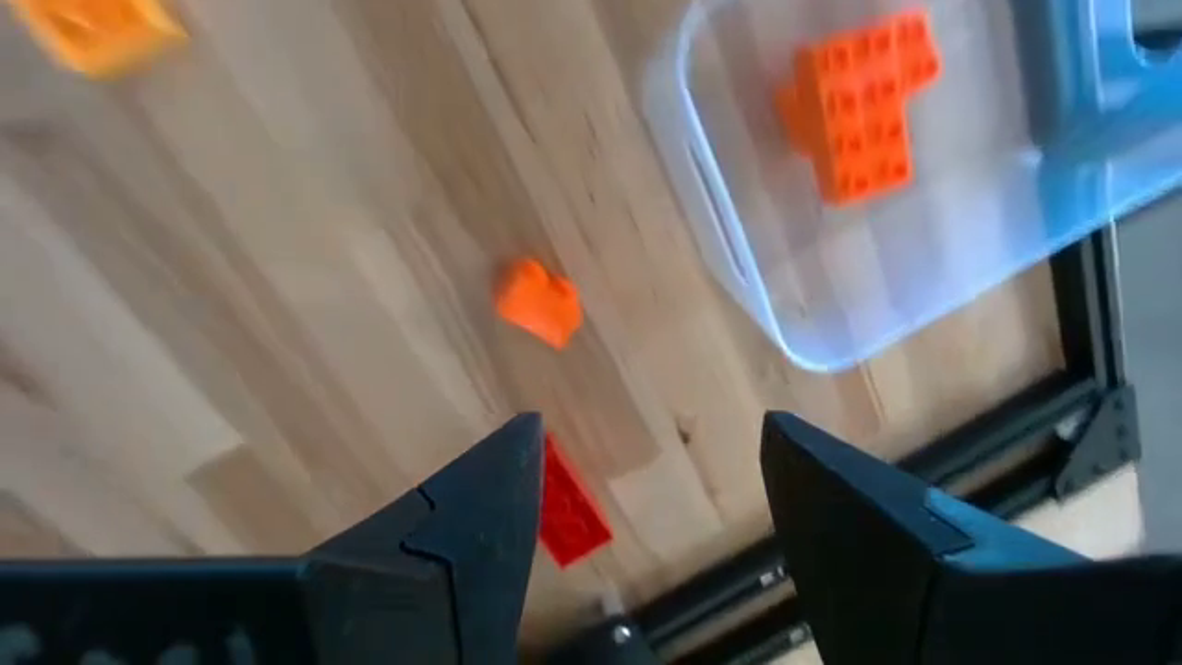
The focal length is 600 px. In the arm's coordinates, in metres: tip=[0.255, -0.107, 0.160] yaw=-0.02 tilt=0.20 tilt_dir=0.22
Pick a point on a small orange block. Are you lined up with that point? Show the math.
Small orange block: at (540, 307)
Going straight down, the gripper lands at: (552, 260)
Gap right in the picture ≈ -0.009 m
Gap up in the picture ≈ -0.014 m
Picture right, in the arm's axes = (cos(yaw), sin(yaw)) = (cos(-0.02), sin(-0.02)) = (1.000, -0.020)
Picture up, in the arm's axes = (-sin(yaw), cos(yaw)) = (0.020, 1.000)
Move = gap right × picture right + gap up × picture up = -0.009 × (1.000, -0.020) + (-0.014) × (0.020, 1.000) = (-0.009, -0.014) m
Target = tip + move = (0.255, -0.107) + (-0.009, -0.014) = (0.246, -0.121) m
Length of the move = √((-0.009)² + (-0.014)²) = 0.017 m
Lined up (within 0.02 m)? 0.017 < 0.02, so yes
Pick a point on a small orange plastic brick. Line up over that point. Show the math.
Small orange plastic brick: at (100, 36)
Going straight down, the gripper lands at: (552, 260)
Gap right in the picture ≈ -0.149 m
Gap up in the picture ≈ 0.085 m
Picture right, in the arm's axes = (cos(yaw), sin(yaw)) = (cos(-0.02), sin(-0.02)) = (1.000, -0.020)
Picture up, in the arm's axes = (-sin(yaw), cos(yaw)) = (0.020, 1.000)
Move = gap right × picture right + gap up × picture up = -0.149 × (1.000, -0.020) + 0.085 × (0.020, 1.000) = (-0.147, 0.088) m
Target = tip + move = (0.255, -0.107) + (-0.147, 0.088) = (0.108, -0.019) m
Length of the move = √((-0.147)² + 0.088²) = 0.171 m
Lined up already (within 0.02 m)? 0.171 ≥ 0.02, so no
